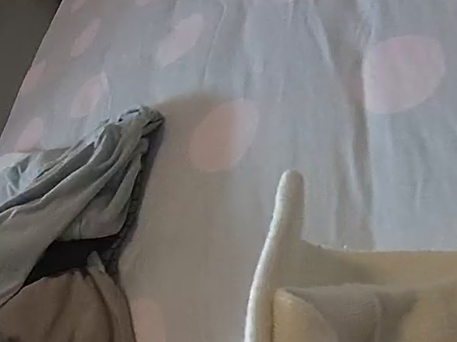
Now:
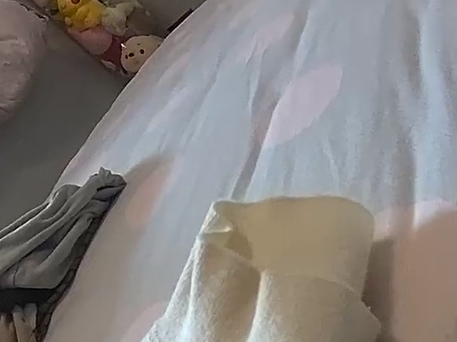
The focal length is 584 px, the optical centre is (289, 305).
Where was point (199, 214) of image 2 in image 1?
[317, 173]
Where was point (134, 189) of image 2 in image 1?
[187, 128]
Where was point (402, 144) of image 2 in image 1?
out of view
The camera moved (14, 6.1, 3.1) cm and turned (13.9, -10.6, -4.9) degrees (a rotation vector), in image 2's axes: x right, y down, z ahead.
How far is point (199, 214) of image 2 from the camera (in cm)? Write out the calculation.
Same point in image 1: (317, 173)
Lens distortion: small
Without the rotation = (317, 173) rotated by (-13.9, 10.6, 4.9) degrees = (431, 323)
Shift in x = 431 − 199 = 232 px
Pixels from centre = 431 − 289 = 142 px
Depth = (focal length × move right − pixels from centre × move ahead) ÷ shift = (584 × 14 − 142 × 3.1) ÷ 232 = (8176 − 440.2) ÷ 232 = 7735.8 ÷ 232 = 33.3 cm
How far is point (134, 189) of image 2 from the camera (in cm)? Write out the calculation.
Same point in image 1: (187, 128)
Lens distortion: too large to triangulate
Estimated depth ≈ 46.6 cm
